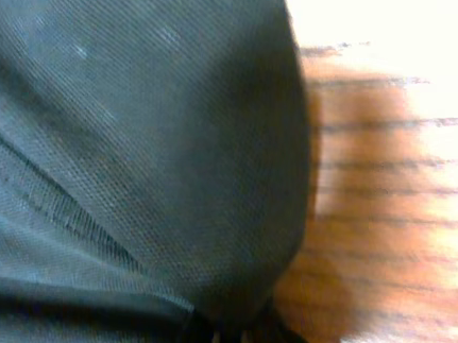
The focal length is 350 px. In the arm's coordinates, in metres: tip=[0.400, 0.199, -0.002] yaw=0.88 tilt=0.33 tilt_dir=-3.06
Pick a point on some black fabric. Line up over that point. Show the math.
Black fabric: at (101, 124)
Going straight down, the gripper lands at: (232, 298)
Offset right in the picture ≈ -0.035 m
Offset up in the picture ≈ 0.049 m
Picture right, in the arm's axes = (cos(yaw), sin(yaw)) = (cos(0.88), sin(0.88)) = (0.637, 0.771)
Picture up, in the arm's axes = (-sin(yaw), cos(yaw)) = (-0.771, 0.637)
Move = offset right * picture right + offset up * picture up = -0.035 * (0.637, 0.771) + 0.049 * (-0.771, 0.637) = (-0.060, 0.004) m
Goal = tip + move = (0.400, 0.199) + (-0.060, 0.004) = (0.340, 0.203) m
Distance to move = sqrt((-0.060)^2 + 0.004^2) = 0.060 m
Lined up before moving (within 0.02 m)? 0.060 >= 0.02, so no
